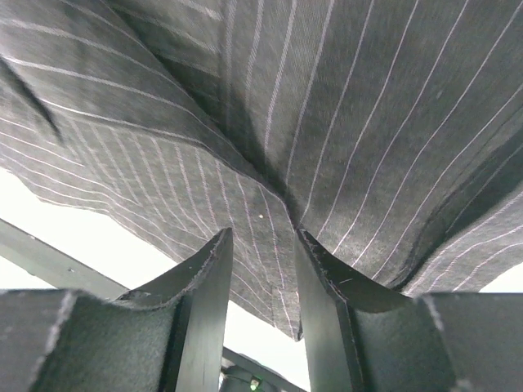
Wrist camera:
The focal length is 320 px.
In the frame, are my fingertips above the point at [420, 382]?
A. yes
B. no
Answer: A.
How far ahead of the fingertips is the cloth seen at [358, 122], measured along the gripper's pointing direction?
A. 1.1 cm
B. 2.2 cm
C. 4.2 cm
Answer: A.
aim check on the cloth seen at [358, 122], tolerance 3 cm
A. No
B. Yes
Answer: A.
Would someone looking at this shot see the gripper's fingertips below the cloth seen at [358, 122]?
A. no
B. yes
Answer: B.
